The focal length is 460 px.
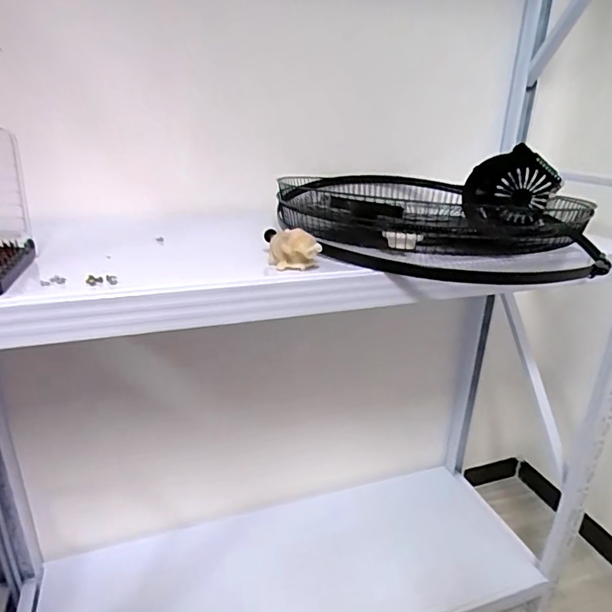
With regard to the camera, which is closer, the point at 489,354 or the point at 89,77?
the point at 89,77

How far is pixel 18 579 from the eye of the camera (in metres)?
1.03

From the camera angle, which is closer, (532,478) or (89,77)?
(89,77)

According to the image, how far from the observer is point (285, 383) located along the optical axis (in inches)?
45.53

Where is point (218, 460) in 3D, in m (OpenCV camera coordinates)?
(-0.223, 0.394, 1.180)

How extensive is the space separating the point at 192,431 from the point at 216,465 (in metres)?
0.12

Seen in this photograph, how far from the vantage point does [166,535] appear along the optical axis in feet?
3.74

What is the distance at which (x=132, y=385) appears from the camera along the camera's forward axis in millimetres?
1012

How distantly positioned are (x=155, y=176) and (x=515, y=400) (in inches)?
50.19

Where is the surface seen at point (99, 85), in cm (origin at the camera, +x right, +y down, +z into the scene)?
(-38.9, -41.6, 87.2)

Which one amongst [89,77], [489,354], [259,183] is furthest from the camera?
[489,354]

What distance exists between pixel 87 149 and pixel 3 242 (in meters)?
0.66

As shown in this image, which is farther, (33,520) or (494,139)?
(494,139)

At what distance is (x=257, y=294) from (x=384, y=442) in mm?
903

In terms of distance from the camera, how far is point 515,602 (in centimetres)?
103.3

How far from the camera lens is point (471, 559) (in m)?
1.11

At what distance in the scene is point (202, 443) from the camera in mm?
1152

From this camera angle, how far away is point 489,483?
151.4 centimetres

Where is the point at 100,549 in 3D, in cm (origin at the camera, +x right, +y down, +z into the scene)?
(-48.7, 57.6, 109.6)

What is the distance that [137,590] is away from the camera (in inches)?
41.78

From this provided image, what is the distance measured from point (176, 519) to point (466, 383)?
849 millimetres

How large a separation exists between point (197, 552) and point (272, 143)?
95.1 cm

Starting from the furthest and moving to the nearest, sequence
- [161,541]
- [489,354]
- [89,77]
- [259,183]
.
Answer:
[489,354] → [161,541] → [259,183] → [89,77]
